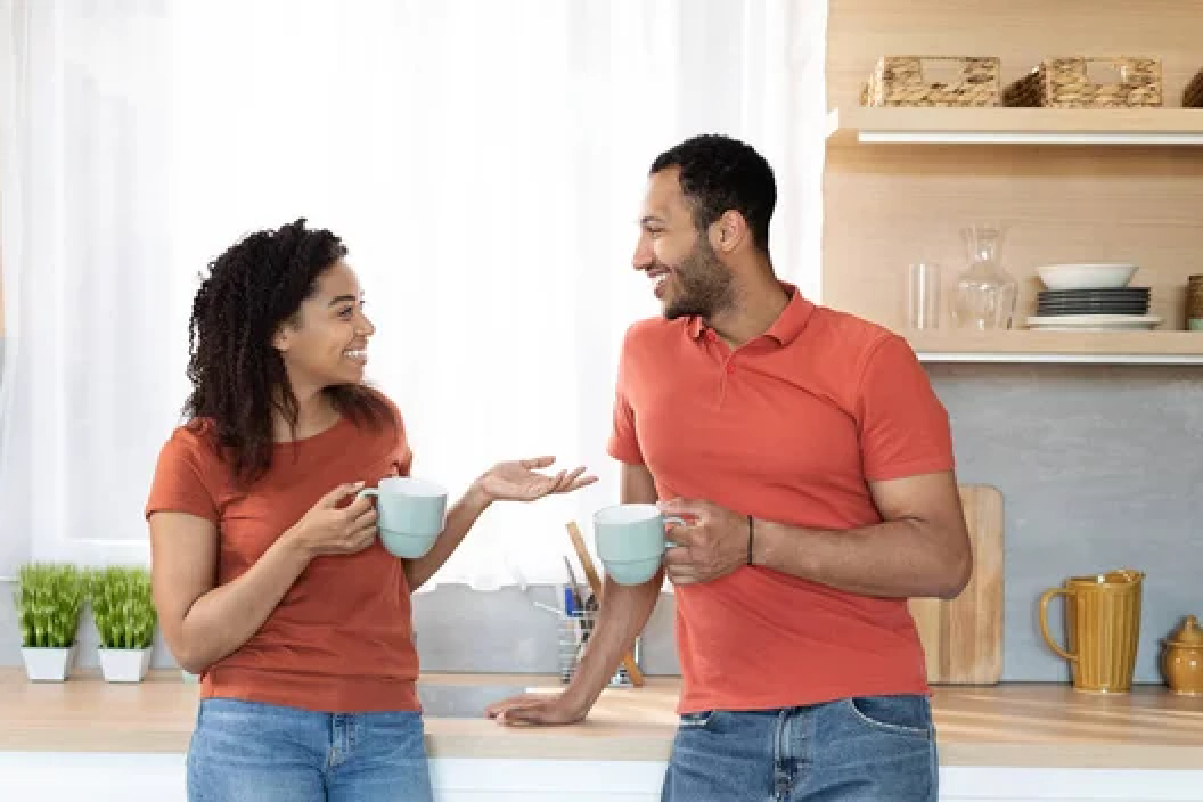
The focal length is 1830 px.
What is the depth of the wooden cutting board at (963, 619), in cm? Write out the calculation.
Opposite edges: (960, 483), (960, 684)
Real size ≈ 31.9 cm
Size in pixels = 684 - 483 = 201 px
Depth = focal length × real size / size in pixels = 1830 × 31.9 / 201 = 290.4 cm
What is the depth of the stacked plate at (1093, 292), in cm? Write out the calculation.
Opposite edges: (1026, 320), (1160, 320)
Real size ≈ 19.9 cm
Size in pixels = 1160 - 1026 = 134 px
Depth = focal length × real size / size in pixels = 1830 × 19.9 / 134 = 271.8 cm
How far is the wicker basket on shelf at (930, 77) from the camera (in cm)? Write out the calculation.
Opposite edges: (864, 83), (1001, 83)
Real size ≈ 20.1 cm
Size in pixels = 1001 - 864 = 137 px
Depth = focal length × real size / size in pixels = 1830 × 20.1 / 137 = 268.5 cm
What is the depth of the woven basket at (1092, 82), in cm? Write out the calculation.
Opposite edges: (1006, 87), (1162, 86)
Real size ≈ 23.0 cm
Size in pixels = √((1162 - 1006)² + (87 - 86)²) = 156 px
Depth = focal length × real size / size in pixels = 1830 × 23.0 / 156 = 269.8 cm
